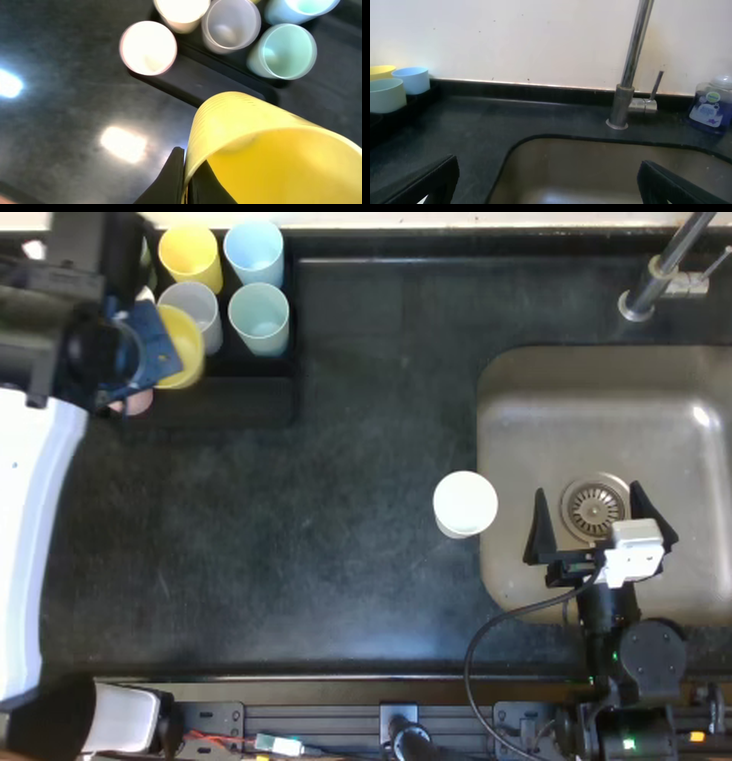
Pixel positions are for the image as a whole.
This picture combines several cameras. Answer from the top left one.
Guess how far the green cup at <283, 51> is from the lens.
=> 30.2 cm.
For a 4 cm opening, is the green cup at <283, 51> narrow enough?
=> No.
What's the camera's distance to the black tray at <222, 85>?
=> 35.1 cm.
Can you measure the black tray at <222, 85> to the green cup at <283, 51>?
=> 11.4 cm.
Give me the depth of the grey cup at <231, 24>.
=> 30.7 cm.
